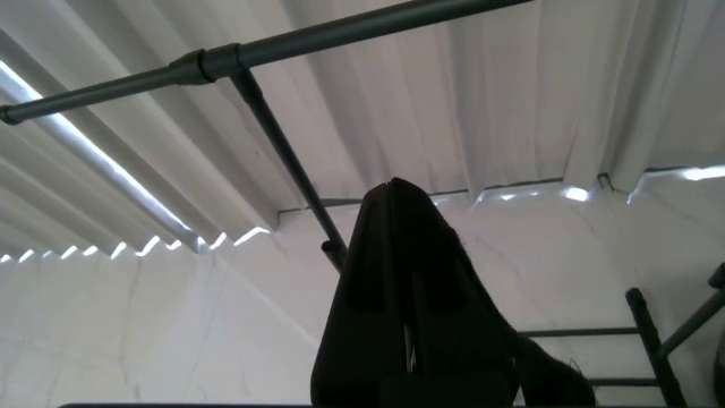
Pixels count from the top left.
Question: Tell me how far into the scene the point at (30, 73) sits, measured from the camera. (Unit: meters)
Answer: 1.106

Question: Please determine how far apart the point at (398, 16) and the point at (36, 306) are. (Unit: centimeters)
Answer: 246.6

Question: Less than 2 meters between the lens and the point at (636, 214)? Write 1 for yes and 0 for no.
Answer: 1

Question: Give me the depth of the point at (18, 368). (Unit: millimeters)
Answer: 1697

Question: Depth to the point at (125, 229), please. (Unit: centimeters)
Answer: 181.3

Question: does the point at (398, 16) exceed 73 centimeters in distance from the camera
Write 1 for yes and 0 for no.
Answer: 0

